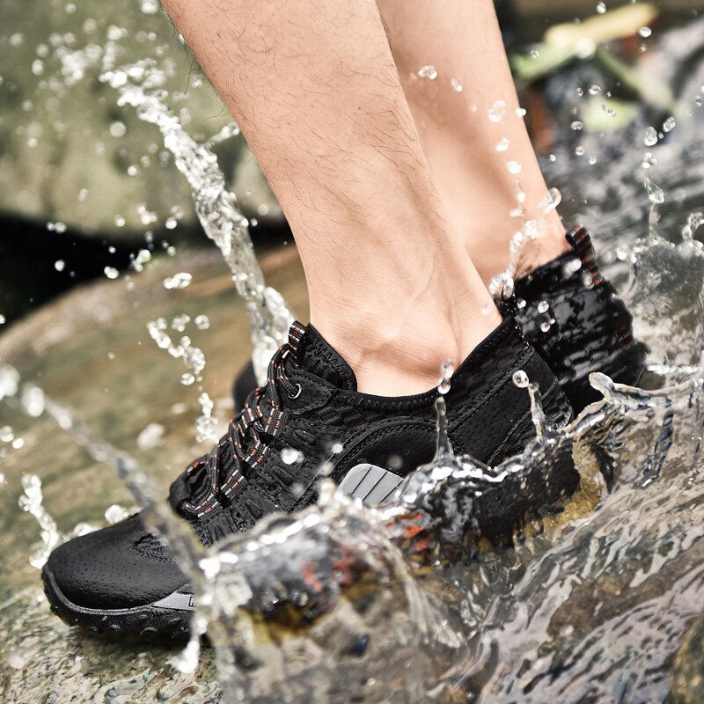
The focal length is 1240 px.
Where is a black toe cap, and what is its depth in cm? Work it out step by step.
Location: (115, 568)
Endpoints: (47, 568), (177, 568)
Apparent size = 177 - 47 = 130 px
True size ≈ 6.6 cm
Distance from the camera = focal length · true size / apparent size = 1240 · 6.6 / 130 = 63.0 cm
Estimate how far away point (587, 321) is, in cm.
65.3
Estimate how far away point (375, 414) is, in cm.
59.8
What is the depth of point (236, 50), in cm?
55.1
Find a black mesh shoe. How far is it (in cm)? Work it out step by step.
Location: (294, 468)
Endpoints: (47, 587), (540, 358)
Apparent size = √((540 - 47)² + (587 - 358)²) = 544 px
True size ≈ 26.8 cm
Distance from the camera = focal length · true size / apparent size = 1240 · 26.8 / 544 = 61.1 cm
